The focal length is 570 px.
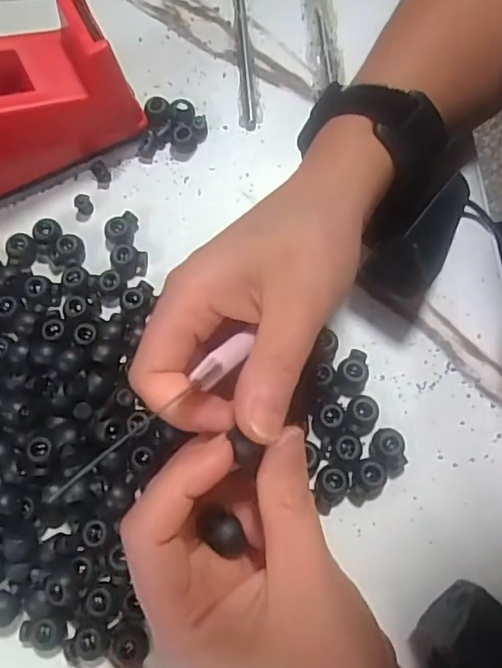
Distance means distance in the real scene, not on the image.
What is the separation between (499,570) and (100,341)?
222mm

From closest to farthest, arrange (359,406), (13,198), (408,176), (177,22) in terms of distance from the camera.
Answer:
(408,176)
(359,406)
(13,198)
(177,22)

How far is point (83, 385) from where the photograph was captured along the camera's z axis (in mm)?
277

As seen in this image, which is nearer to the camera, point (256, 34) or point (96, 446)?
point (96, 446)

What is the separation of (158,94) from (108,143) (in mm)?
51

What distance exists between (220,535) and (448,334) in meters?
0.162

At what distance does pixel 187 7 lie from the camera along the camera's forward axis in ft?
1.177

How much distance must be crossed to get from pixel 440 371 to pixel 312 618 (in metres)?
0.154

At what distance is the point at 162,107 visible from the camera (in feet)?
1.076

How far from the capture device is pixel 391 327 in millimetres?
305

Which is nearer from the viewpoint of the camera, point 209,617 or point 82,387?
point 209,617

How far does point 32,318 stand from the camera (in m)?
0.296

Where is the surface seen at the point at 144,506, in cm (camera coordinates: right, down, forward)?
(-3.4, 5.5, 18.6)

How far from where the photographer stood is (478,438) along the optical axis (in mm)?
290

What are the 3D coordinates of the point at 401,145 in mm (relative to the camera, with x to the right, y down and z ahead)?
(64, -80, 240)

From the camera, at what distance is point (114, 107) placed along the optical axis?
1.002 ft

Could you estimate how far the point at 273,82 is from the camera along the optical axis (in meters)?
0.344

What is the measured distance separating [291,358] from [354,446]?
0.335 ft

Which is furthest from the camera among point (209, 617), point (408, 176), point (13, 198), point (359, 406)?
point (13, 198)

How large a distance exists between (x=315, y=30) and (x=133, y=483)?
0.289 metres

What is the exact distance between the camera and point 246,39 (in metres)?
0.349

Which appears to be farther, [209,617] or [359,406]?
[359,406]

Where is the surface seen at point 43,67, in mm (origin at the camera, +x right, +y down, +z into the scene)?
(-108, -139, 289)
